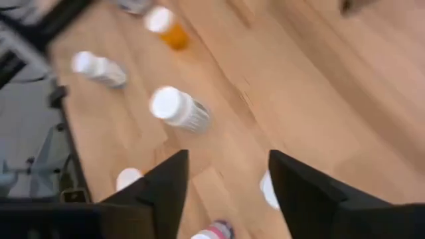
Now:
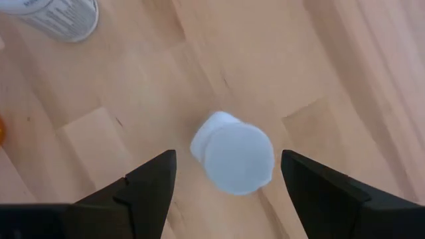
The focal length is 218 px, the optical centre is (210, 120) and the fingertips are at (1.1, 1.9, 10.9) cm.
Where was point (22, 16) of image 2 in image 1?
[180, 126]
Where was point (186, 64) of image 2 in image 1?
[260, 138]
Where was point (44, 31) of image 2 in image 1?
[186, 130]
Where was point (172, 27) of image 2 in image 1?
[248, 116]
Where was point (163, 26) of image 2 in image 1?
[244, 117]
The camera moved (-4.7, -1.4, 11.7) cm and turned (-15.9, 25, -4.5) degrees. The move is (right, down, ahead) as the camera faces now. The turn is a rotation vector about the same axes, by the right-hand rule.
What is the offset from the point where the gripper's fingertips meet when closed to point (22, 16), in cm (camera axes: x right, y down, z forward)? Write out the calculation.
In image 1: (180, 126)
Lens distortion: small
Without the rotation = (180, 126) rotated by (15.9, -25, 4.5) degrees = (68, 51)
Parallax in x = 68 - 22 = 46 px
Pixels from centre = 68 - 210 = -142 px
Depth = (focal length * move right - pixels from centre * move ahead) / parallax = (218 * (-4.7) - (-142) * 11.7) / 46 = (-1024.6 - (-1661.4)) / 46 = 636.8 / 46 = 13.8 cm
Right of the camera = (x - centre x) * depth / focal length = (22 - 210) * 13.8 / 218 = -11.9 cm
Down from the camera = (y - centre y) * depth / focal length = (16 - 120) * 13.8 / 218 = -6.6 cm
Offset = (right, down, depth) - fingertips = (-11.9, -6.6, 13.8) - (1.1, 1.9, 10.9) = (-13.0, -8.5, 2.9) cm
Would closing now pinch that exact spot? no
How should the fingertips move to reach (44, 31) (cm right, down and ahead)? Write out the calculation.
In image 1: (186, 130)
Lens distortion: small, but the point shifts too little to triangulate reliably
Depth by eye: about 15.5 cm
Right of the camera: about -12.0 cm
Down from the camera: about -6.4 cm
Offset = (right, down, depth) - fingertips = (-12.0, -6.4, 15.5) - (1.1, 1.9, 10.9) = (-13.1, -8.3, 4.6) cm
Would closing now pinch that exact spot? no
